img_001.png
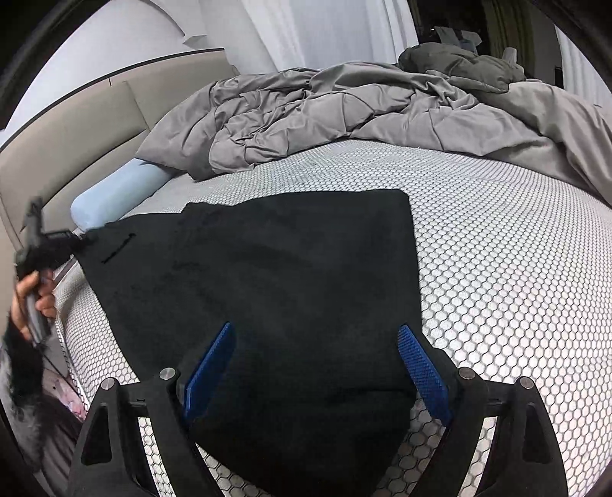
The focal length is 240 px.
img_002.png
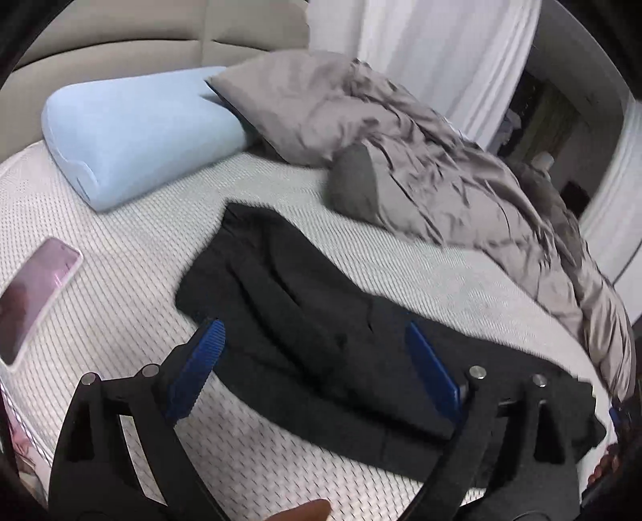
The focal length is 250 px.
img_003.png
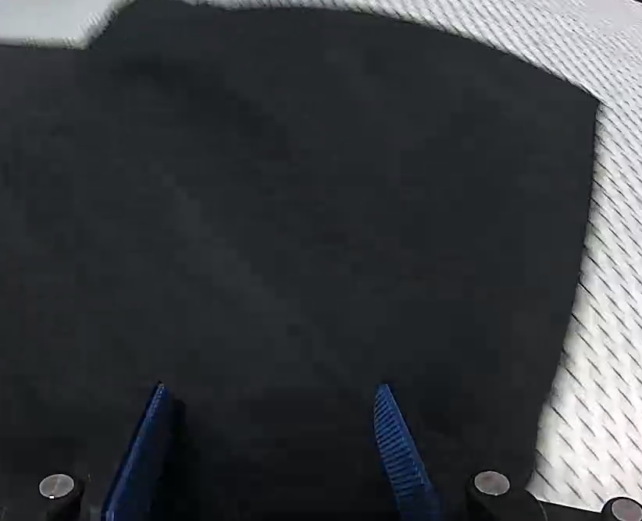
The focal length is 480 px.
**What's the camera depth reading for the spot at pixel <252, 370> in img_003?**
The spot at pixel <252, 370> in img_003 appears at a camera distance of 5.5 inches.

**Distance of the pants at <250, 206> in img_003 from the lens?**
Measured from the camera, the pants at <250, 206> in img_003 is 6.9 inches away.

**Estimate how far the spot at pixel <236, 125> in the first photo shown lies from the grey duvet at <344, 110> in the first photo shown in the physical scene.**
The spot at pixel <236, 125> in the first photo shown lies at a distance from the grey duvet at <344, 110> in the first photo shown of about 12.5 inches.

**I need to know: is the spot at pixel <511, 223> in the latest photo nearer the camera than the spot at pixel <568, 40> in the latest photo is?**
yes

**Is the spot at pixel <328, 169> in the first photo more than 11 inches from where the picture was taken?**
yes

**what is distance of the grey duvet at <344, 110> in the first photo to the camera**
As far as I can tell, the grey duvet at <344, 110> in the first photo is 19.5 inches from the camera.

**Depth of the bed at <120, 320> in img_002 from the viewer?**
The distance from the camera to the bed at <120, 320> in img_002 is 7.7 inches.

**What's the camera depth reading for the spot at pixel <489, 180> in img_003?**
The depth of the spot at pixel <489, 180> in img_003 is 7.1 inches.

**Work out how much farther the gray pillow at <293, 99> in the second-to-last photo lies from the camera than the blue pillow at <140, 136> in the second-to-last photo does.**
The gray pillow at <293, 99> in the second-to-last photo is farther from the camera than the blue pillow at <140, 136> in the second-to-last photo by 7.6 inches.

